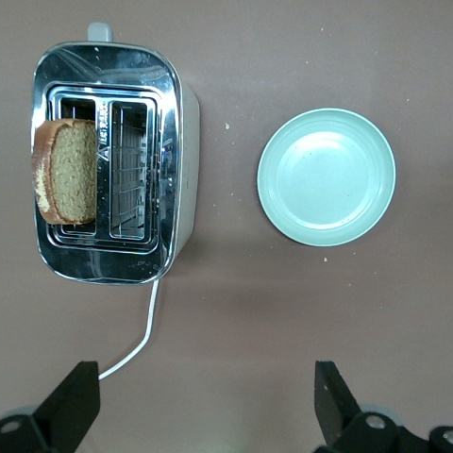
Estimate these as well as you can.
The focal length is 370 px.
vertical end effector jog to the toaster at (166, 169) in wrist frame: Up by 11 cm.
approach-axis distance from the jaw tips to the toaster at (166, 169): 22 cm.
left/right shift for the toaster at (166, 169): Left by 6 cm.
